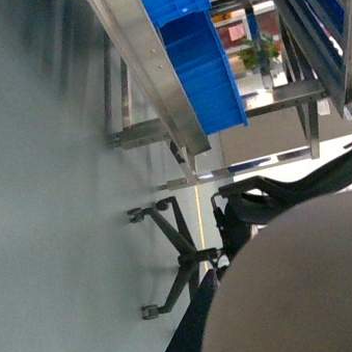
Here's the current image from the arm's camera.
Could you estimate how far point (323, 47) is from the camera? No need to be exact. 144 cm
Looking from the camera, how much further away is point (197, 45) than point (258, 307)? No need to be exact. 107 cm
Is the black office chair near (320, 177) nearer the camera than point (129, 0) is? no
